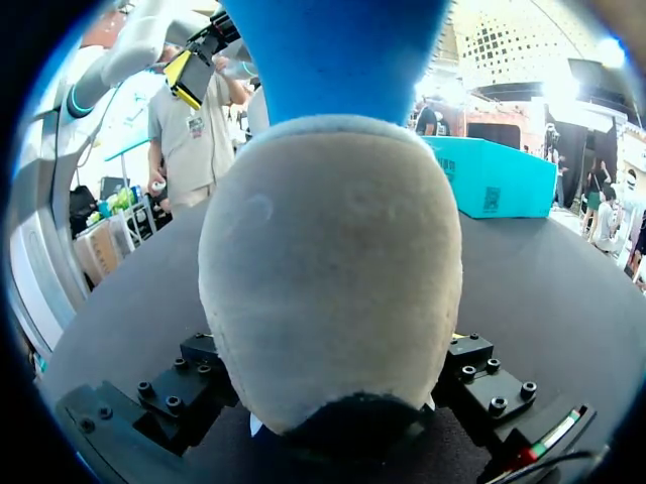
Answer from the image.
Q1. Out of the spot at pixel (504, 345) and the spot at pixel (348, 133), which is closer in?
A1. the spot at pixel (348, 133)

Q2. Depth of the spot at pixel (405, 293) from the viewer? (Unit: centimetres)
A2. ~4.6 cm

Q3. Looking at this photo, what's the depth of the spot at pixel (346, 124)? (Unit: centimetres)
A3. ~4.6 cm

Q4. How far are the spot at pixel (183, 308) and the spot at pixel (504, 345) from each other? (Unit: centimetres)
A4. ~27.0 cm

